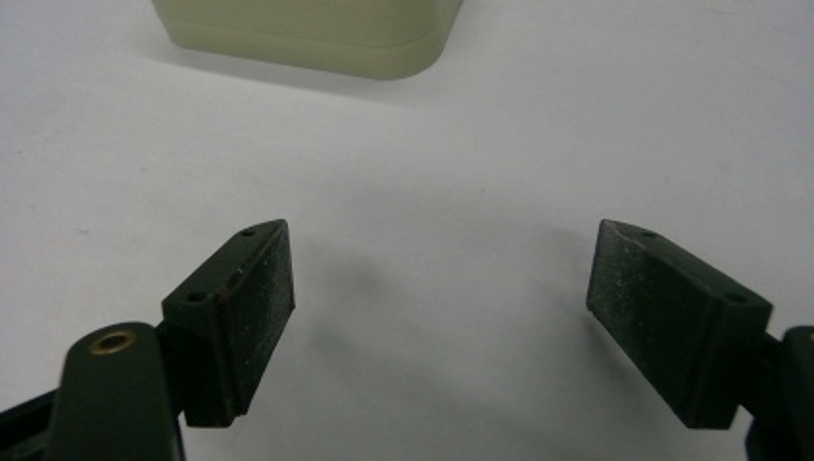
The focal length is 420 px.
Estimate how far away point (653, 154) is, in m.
0.130
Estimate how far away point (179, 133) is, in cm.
15.1
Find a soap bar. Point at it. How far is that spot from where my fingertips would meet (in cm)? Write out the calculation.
Where the fingertips would meet: at (439, 254), depth ≈ 11.2 cm
Soap bar: at (375, 39), depth ≈ 14.2 cm
Ahead = object depth - fingertip depth = 14.2 - 11.2 = 3.0 cm
Right of the fingertips ≈ -1.9 cm
Down from the fingertips ≈ -7.2 cm
Distance = √(ahead² + right² + down²) = √(3.0² + (-1.9)² + (-7.2)²) = 8.0 cm
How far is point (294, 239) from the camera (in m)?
0.125
